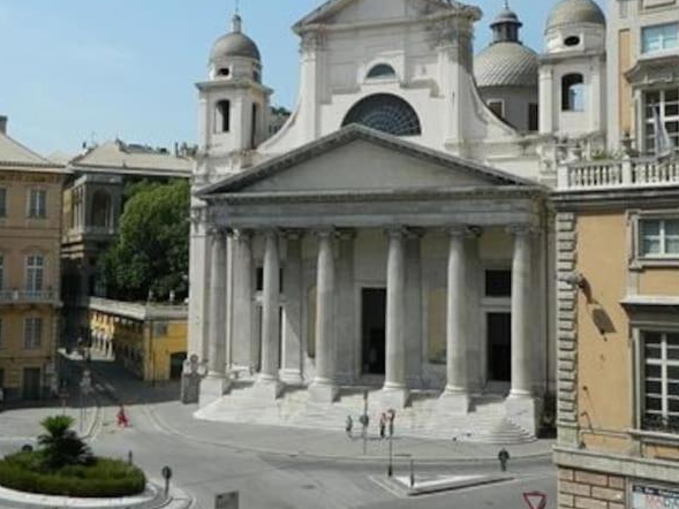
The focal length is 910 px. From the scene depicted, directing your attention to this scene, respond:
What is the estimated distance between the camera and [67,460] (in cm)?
2906

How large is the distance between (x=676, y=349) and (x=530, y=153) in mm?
27267

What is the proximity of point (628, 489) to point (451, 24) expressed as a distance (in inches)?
1284

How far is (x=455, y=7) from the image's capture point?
1896 inches

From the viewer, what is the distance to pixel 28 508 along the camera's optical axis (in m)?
26.9

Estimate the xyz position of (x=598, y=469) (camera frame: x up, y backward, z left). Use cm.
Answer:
(-497, -2121, -600)

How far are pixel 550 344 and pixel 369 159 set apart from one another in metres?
13.0

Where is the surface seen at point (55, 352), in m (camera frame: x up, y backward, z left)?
(-5.67, -52.39, 16.35)

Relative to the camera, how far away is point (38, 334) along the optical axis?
51525mm

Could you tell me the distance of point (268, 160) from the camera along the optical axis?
4981 centimetres

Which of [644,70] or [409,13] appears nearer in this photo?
[644,70]

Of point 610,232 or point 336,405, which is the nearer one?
point 610,232

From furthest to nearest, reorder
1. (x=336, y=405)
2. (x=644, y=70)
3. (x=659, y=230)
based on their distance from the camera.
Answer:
(x=336, y=405), (x=644, y=70), (x=659, y=230)

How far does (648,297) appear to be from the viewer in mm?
20845

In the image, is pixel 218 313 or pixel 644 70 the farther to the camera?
pixel 218 313

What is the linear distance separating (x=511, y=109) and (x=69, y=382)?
1298 inches

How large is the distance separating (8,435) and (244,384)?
13773mm

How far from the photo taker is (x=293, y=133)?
52655 millimetres

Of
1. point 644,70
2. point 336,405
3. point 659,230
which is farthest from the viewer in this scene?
point 336,405

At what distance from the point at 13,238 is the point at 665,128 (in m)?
37.6

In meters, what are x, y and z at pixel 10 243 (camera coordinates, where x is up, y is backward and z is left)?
(0.62, -51.00, 18.54)

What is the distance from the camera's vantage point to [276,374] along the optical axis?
48.5 m

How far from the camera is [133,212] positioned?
237 ft
